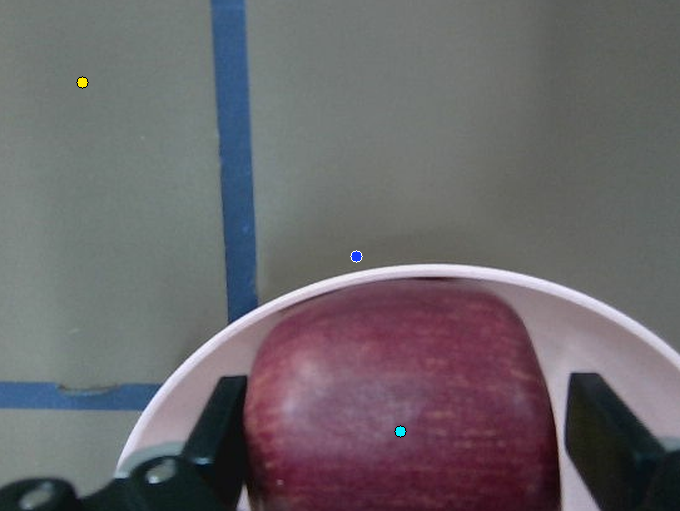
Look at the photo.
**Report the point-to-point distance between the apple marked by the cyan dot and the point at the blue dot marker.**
75 millimeters.

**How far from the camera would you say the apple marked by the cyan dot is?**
116 millimeters.

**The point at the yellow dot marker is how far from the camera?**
176 millimeters.

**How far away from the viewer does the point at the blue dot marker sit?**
182 millimeters.

